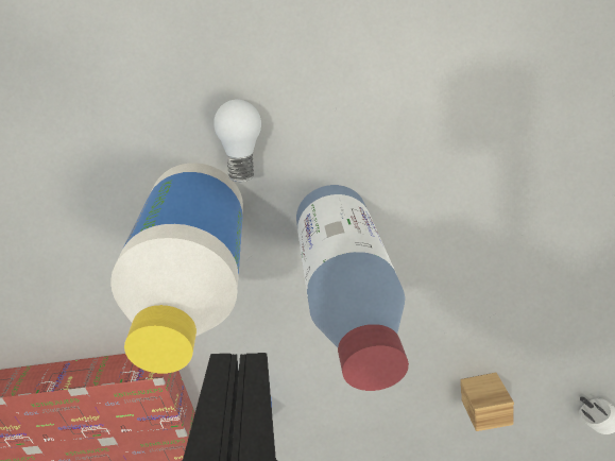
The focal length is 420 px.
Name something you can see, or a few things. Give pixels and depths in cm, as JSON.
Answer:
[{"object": "block", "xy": [487, 402], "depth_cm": 39.9}, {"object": "box", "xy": [58, 420], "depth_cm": 35.7}, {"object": "bottle", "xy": [180, 266], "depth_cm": 19.8}, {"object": "bulb", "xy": [238, 136], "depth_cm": 24.5}, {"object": "plug", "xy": [600, 415], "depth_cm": 44.1}]

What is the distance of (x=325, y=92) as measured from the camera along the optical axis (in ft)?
0.871

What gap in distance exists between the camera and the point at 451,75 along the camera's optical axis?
0.269 metres

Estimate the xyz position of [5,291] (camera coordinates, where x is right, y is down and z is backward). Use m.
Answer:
(-0.242, 0.049, -0.321)

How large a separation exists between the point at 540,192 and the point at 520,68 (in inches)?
3.72

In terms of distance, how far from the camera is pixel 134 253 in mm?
201

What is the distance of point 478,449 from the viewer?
491 mm

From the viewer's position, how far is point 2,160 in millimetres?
265

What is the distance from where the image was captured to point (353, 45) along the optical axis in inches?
9.94

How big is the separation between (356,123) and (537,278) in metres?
0.208

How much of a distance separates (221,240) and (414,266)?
0.592 feet

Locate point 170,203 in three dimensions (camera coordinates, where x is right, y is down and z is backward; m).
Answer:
(-0.077, -0.015, -0.232)

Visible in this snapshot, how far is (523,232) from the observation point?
1.108 feet

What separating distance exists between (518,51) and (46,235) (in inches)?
13.39

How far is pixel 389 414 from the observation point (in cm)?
44.5
